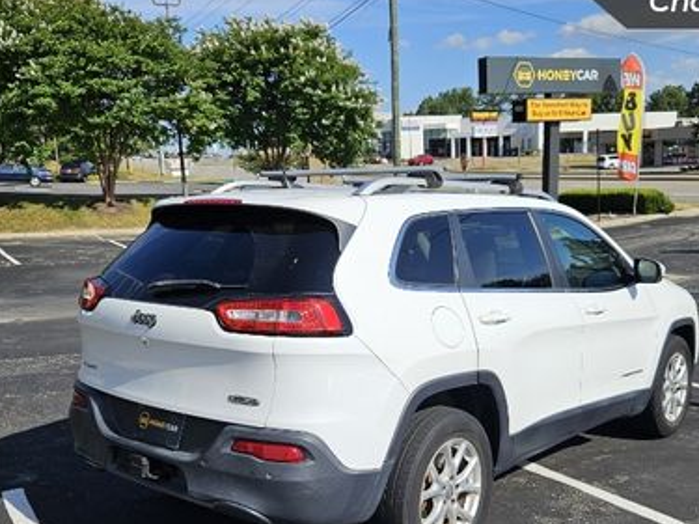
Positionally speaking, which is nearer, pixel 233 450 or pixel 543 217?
pixel 233 450

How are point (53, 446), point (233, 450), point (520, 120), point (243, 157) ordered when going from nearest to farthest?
point (233, 450), point (53, 446), point (520, 120), point (243, 157)

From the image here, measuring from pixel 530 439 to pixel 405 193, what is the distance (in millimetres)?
1434

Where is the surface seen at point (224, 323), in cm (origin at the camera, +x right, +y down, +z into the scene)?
(-50, 25, 329)

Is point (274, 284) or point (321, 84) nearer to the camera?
point (274, 284)

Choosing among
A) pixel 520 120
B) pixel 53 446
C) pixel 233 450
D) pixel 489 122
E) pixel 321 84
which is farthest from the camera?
pixel 489 122

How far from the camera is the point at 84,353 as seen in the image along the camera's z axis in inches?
160

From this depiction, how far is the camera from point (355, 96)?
30.8 meters

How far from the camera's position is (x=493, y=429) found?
158 inches

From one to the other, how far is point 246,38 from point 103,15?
5789mm

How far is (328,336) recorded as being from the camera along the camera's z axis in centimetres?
321

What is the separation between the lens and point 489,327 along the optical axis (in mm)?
3874

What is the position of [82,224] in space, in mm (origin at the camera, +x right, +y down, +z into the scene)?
(-8453, -1154, 26396)

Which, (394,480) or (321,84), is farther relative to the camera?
(321,84)

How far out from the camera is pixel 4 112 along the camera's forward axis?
2474 centimetres

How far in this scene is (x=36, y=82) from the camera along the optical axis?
24.6m

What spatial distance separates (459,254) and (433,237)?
0.59 ft

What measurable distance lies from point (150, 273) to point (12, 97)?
22.8m

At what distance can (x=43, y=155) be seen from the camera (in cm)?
2565

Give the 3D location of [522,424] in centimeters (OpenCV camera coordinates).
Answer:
(89, 83, 411)

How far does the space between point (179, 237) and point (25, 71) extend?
893 inches

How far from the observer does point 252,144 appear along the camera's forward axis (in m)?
31.2

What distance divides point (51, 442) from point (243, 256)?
9.43 feet
